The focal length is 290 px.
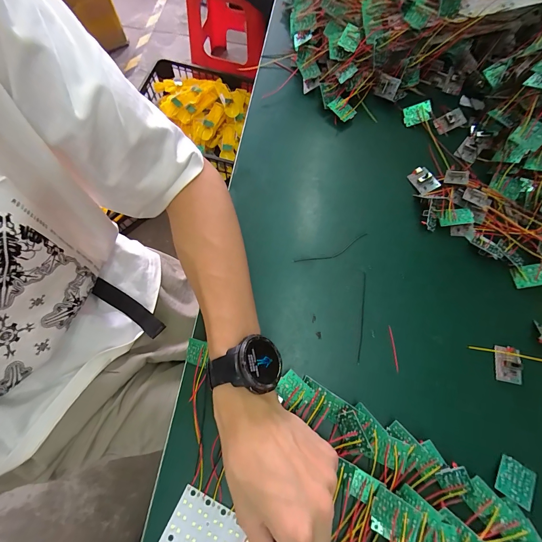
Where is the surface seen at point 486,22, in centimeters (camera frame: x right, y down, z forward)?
(29.7, -34.3, 39.6)

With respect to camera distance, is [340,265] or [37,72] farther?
[340,265]

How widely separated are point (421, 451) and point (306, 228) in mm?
257

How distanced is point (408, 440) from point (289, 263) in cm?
21.2

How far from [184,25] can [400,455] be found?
2.172 m

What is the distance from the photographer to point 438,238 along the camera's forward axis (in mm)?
363

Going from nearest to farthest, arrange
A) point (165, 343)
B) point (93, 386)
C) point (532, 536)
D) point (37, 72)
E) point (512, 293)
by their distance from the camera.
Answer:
point (37, 72)
point (532, 536)
point (512, 293)
point (93, 386)
point (165, 343)

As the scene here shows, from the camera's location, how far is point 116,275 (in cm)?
42.5

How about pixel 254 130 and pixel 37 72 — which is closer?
pixel 37 72

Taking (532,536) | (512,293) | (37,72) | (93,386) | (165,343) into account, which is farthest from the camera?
(165,343)

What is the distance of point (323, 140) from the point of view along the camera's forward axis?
40.6cm

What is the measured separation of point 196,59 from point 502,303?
4.817 feet

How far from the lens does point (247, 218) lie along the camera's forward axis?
0.362 metres

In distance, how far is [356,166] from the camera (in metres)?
0.381

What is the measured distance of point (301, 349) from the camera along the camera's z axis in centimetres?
30.7

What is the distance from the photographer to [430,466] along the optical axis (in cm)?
26.6

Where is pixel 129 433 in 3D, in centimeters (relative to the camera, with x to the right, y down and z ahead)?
(-19.2, 21.9, 38.6)

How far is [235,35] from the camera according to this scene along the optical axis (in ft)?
4.849

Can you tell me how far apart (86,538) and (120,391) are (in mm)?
823

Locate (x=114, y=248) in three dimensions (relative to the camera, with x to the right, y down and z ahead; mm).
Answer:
(-233, -33, 427)

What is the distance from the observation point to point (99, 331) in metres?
0.388

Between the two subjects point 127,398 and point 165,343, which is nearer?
point 127,398

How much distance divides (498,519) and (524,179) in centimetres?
38.0
